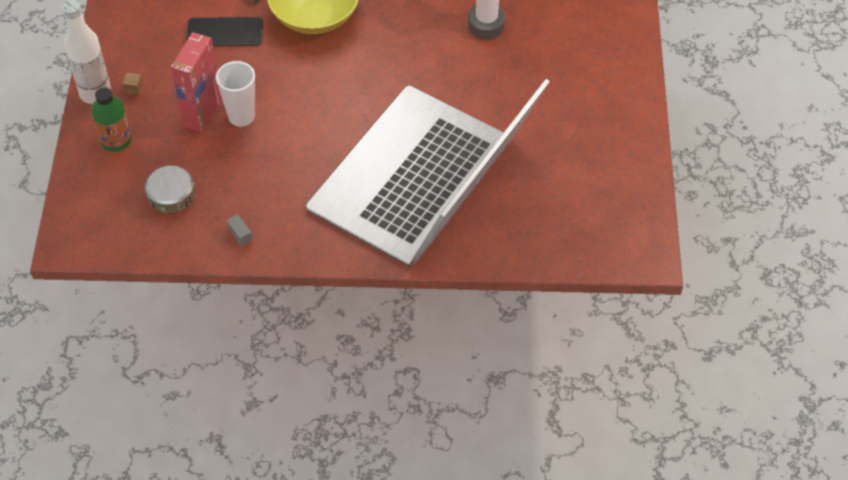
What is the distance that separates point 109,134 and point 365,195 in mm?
474

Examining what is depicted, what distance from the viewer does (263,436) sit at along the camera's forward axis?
9.812ft

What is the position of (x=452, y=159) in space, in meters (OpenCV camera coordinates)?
(0.052, -0.146, 2.619)

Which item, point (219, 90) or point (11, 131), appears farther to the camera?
point (11, 131)

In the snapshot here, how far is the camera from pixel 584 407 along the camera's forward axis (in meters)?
3.03

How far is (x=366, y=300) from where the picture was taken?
317.7 cm

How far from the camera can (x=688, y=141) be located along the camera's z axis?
3430 millimetres

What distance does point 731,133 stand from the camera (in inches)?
135.58

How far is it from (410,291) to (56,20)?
1.20 metres

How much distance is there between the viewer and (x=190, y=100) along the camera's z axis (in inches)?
102.22

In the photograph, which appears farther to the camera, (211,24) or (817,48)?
(817,48)

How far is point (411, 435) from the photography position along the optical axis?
2.99 m

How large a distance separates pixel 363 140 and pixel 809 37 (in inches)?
58.43

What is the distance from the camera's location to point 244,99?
260.6 centimetres

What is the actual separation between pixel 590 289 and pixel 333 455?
2.474 feet

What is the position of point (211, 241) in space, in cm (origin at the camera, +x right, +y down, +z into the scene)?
(-37.1, 0.3, 253.2)

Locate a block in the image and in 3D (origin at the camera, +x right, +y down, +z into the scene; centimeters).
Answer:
(239, 230), at (-32.0, -1.6, 251.4)
